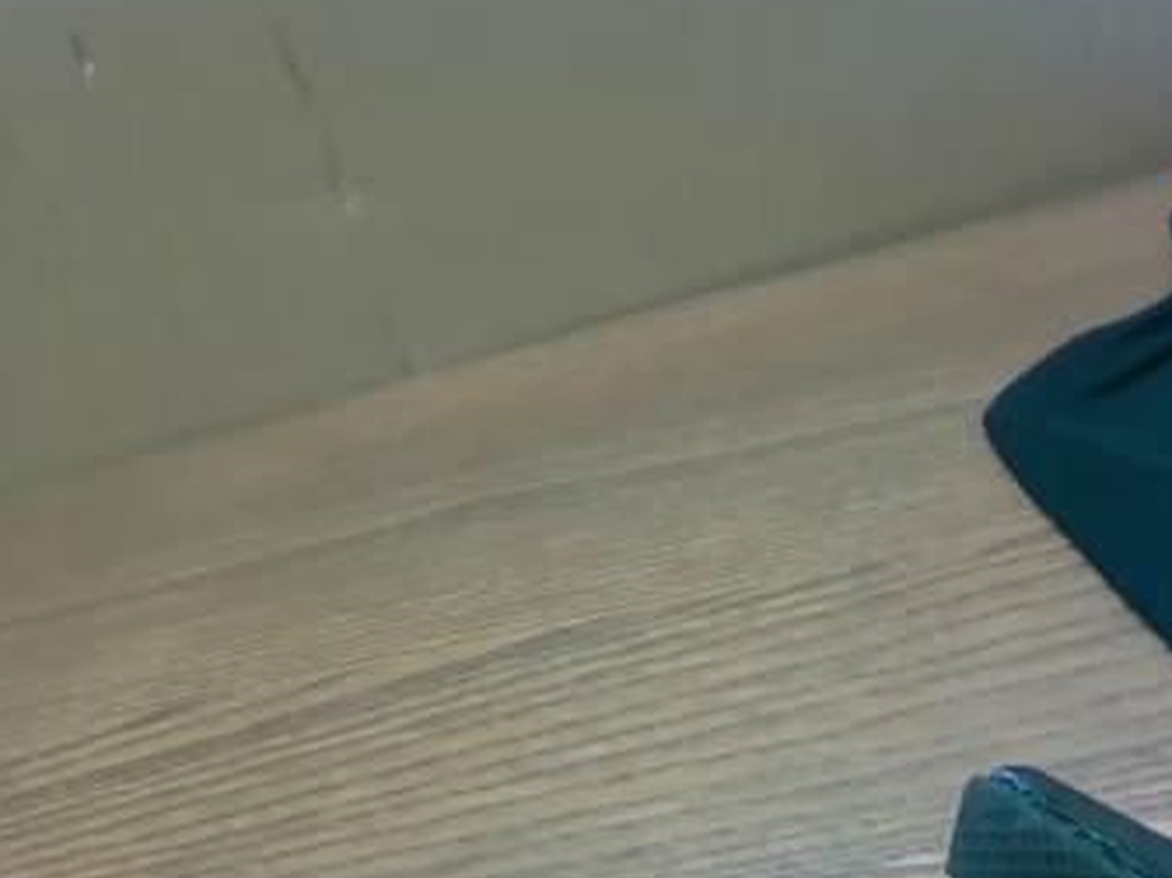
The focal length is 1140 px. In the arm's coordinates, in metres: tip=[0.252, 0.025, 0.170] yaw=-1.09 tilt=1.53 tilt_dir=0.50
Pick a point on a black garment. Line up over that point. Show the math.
Black garment: pixel (1166, 445)
Where the gripper would land: below the image
Error right in the image ~ 0.193 m
Error up in the image ~ 0.253 m
Image right, in the arm's axes = (cos(yaw), sin(yaw)) = (cos(-1.09), sin(-1.09)) = (0.462, -0.887)
Image up, in the arm's axes = (-sin(yaw), cos(yaw)) = (0.887, 0.462)
Move = error right * image right + error up * image up = 0.193 * (0.462, -0.887) + 0.253 * (0.887, 0.462) = (0.314, -0.054) m
Target = tip + move = (0.252, 0.025) + (0.314, -0.054) = (0.566, -0.029) m
Distance to move = sqrt(0.314**2 + (-0.054)**2) = 0.319 m
Lined up before the move (within 0.02 m)? 0.319 >= 0.02, so no
